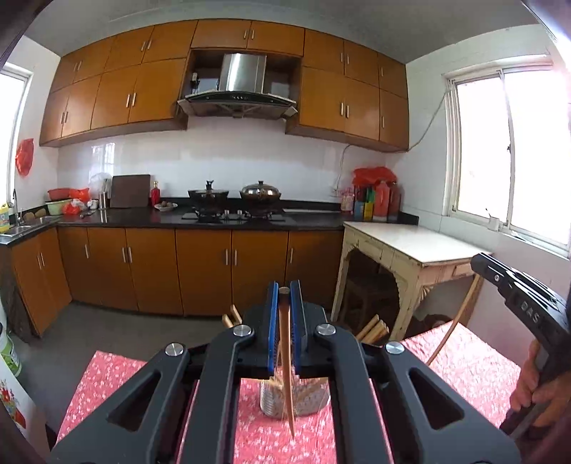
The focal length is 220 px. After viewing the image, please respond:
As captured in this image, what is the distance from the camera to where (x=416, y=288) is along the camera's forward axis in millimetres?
804

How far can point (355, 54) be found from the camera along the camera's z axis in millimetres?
1410

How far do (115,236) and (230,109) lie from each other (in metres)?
1.253

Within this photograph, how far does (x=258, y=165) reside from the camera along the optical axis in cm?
185.6

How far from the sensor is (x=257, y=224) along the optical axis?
56.71 inches

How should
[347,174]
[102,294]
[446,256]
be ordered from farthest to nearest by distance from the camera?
[347,174]
[102,294]
[446,256]

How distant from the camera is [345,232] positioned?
1482mm

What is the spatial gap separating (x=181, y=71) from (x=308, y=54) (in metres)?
1.000

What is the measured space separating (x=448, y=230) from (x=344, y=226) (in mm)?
862

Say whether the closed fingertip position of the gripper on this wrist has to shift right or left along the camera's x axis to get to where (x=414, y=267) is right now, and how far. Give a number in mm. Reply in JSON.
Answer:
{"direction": "right", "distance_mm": 551}

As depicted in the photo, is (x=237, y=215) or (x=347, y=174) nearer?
(x=237, y=215)

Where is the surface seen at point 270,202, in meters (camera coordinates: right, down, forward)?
(-0.106, -0.215, 1.619)

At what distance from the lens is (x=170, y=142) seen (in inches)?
63.98

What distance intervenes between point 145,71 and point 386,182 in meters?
2.250

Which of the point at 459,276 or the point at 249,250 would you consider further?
the point at 249,250

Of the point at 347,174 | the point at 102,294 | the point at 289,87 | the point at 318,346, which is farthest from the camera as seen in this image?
the point at 347,174

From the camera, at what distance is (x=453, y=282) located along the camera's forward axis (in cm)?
128.9

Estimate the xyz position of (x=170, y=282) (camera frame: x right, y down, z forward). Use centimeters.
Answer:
(-79.2, 34.8, 135.6)

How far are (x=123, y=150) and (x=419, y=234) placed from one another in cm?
253.6

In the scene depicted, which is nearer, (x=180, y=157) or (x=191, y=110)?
(x=191, y=110)

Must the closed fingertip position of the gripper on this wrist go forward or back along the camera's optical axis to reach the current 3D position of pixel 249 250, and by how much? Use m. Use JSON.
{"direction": "forward", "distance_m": 1.302}

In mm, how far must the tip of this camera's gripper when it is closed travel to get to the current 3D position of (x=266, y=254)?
1344

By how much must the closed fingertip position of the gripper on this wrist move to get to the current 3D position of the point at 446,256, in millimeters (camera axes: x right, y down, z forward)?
(773, 82, 709)

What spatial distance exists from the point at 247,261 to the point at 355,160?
4.795 feet

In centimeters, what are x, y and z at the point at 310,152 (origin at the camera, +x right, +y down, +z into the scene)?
(23.3, -73.2, 193.4)

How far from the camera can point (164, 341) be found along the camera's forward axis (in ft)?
3.832

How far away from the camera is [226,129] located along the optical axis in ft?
5.622
